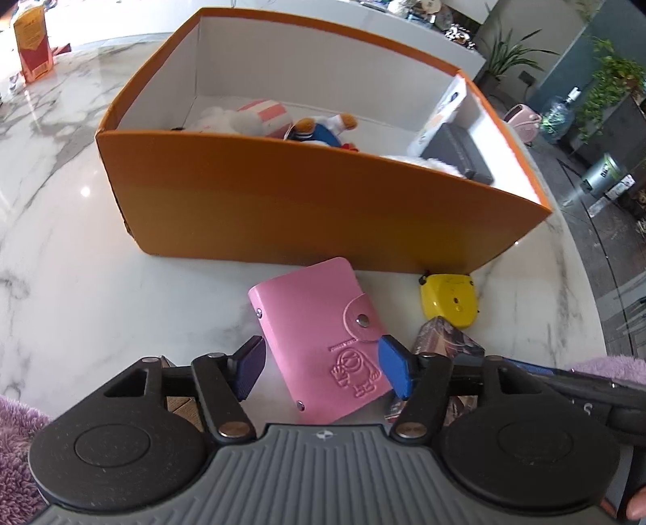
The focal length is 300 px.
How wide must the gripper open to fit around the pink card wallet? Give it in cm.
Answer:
7.5 cm
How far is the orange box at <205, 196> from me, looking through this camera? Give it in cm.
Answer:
14.8 cm
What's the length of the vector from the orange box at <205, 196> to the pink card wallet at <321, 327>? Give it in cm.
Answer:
10.8 cm
